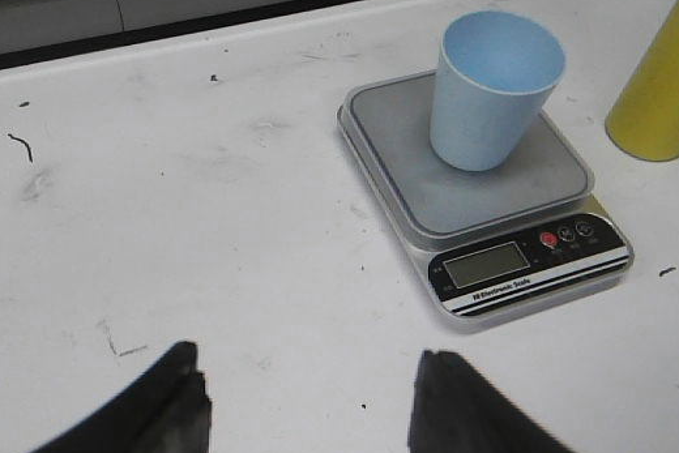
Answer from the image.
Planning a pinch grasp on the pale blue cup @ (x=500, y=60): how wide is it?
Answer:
Approximately 7.0 centimetres.
